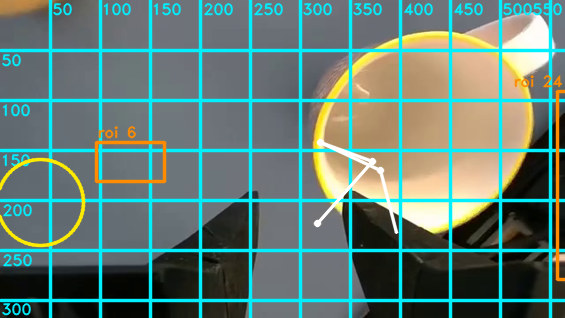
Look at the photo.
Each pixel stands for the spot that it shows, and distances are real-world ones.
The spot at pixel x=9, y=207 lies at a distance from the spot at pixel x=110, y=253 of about 9.3 centimetres.
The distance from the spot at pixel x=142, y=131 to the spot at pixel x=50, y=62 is 7.9 centimetres.
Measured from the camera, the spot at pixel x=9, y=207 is 25.1 centimetres away.
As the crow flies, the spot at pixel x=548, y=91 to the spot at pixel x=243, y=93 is 23.5 centimetres.
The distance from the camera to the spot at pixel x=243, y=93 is 21.6 centimetres.
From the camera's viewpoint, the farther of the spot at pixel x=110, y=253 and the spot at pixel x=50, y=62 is the spot at pixel x=110, y=253.
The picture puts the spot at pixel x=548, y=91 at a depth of 21.8 centimetres.
